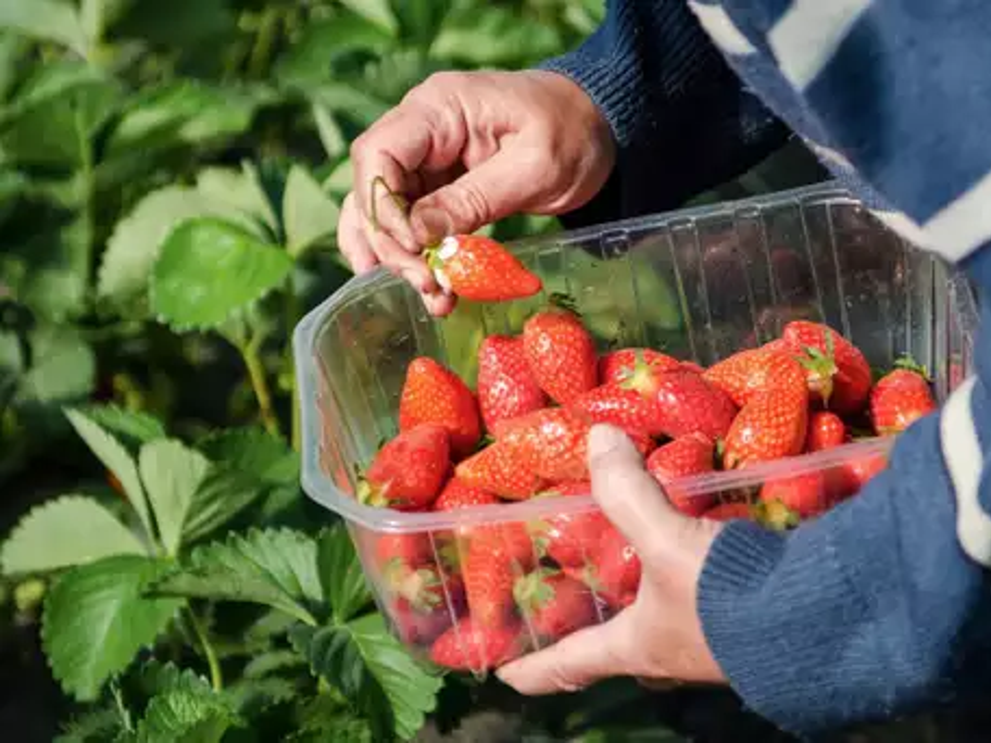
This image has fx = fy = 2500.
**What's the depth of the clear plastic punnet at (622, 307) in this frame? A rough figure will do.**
78 centimetres

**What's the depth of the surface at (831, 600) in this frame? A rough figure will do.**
59 centimetres

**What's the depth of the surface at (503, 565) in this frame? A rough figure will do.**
65 centimetres

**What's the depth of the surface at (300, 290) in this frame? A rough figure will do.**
88 centimetres

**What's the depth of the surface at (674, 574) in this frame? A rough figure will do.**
61 centimetres

